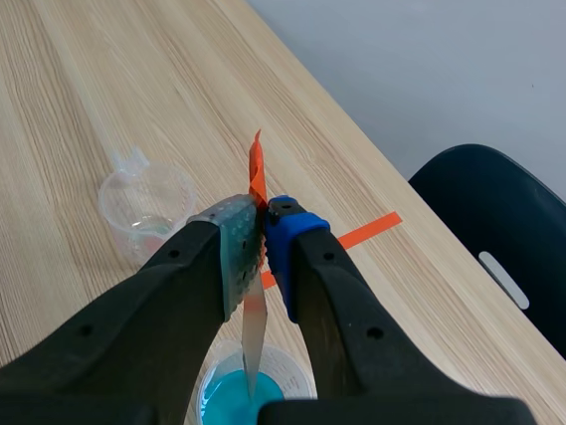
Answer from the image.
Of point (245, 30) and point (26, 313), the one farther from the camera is point (245, 30).
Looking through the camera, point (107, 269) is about 43.9 centimetres away.
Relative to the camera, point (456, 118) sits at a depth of 108.9 centimetres.
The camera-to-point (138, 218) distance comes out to 48.1 centimetres.
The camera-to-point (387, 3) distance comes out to 85.3 centimetres.
